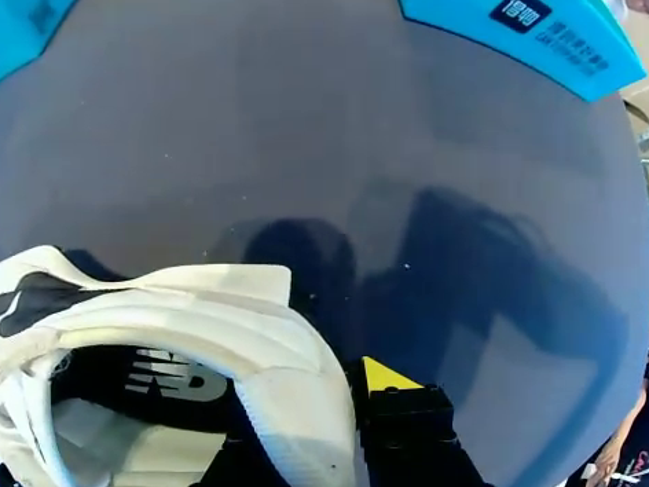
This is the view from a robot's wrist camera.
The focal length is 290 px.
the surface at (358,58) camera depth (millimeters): 204
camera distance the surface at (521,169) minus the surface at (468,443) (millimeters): 32
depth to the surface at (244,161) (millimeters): 182
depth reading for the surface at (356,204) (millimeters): 193
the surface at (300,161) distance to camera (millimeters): 189
